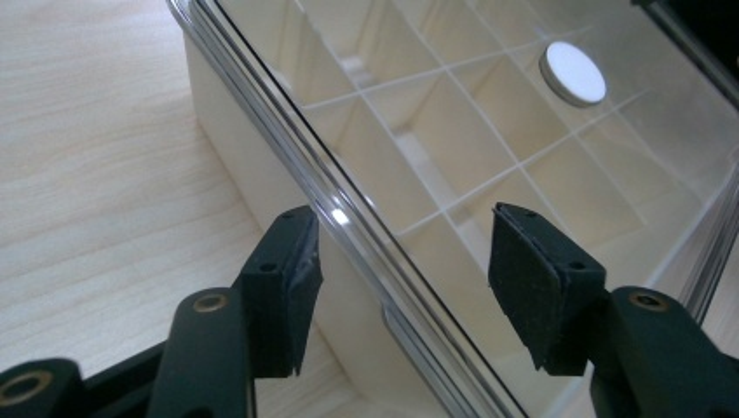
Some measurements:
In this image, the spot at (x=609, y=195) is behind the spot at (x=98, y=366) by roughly 0.070 m.
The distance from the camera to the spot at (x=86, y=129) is 0.167 m.
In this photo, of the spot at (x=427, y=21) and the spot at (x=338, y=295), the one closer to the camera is the spot at (x=338, y=295).
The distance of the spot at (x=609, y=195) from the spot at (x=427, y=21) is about 0.157 m.
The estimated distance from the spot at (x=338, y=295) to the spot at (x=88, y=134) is 0.139 m.
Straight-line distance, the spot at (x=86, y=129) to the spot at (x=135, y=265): 0.067 m.
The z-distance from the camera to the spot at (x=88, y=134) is 0.166 m.
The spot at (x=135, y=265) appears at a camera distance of 0.153 m.
